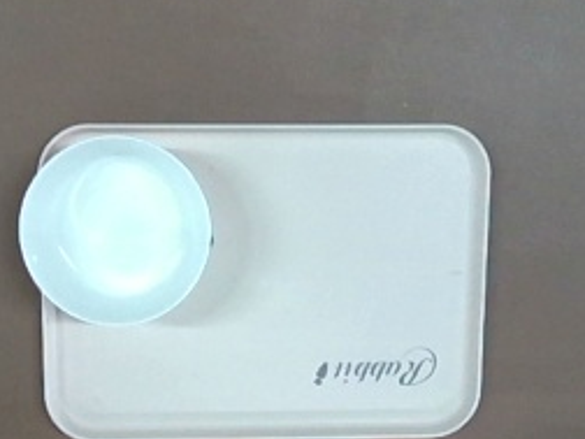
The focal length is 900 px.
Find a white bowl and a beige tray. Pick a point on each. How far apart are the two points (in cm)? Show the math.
White bowl: at (117, 226), depth: about 59.7 cm
Beige tray: at (340, 289), depth: about 62.8 cm
Offset across the image: about 15.8 cm
Depth offset = 62.8 - 59.7 = 3.1 cm
Straight-line distance = sqrt(offset across the image^2 + depth offset^2) = sqrt(15.8^2 + 3.1^2) = 16.1 cm
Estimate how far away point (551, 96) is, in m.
0.61
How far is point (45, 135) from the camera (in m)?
0.60
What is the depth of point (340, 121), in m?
0.61
